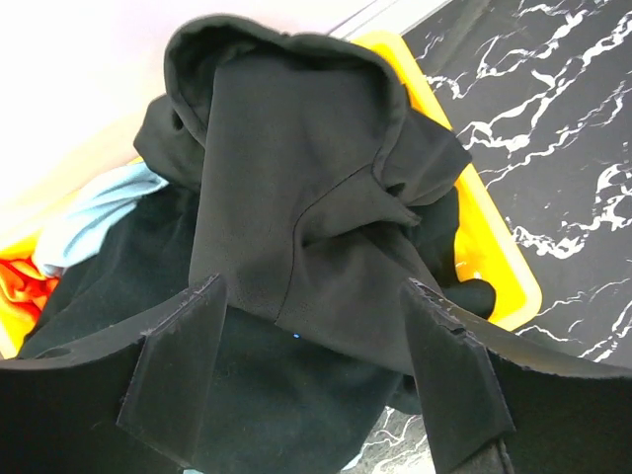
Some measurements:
Along the camera's viewing axis, pixel column 155, row 218 is 24.9 cm out.
From the lens, the black t-shirt located at column 297, row 188 is about 19.1 cm away.
Of pixel column 516, row 187 and pixel column 297, row 122, the one in front from the camera's view is pixel column 297, row 122.
Comparing pixel column 485, row 50 with pixel column 251, row 336, the nearer to the camera is pixel column 251, row 336.
Pixel column 285, row 86 is at a depth of 20.1 cm.
The z-distance from the camera to pixel column 603, row 277 is 35.1 cm.
The distance separating pixel column 603, row 277 and pixel column 485, row 50 is roughly 23.7 cm.
The straight-line distance between pixel column 297, row 122 and the black t-shirt located at column 297, row 188 is 3.6 cm.
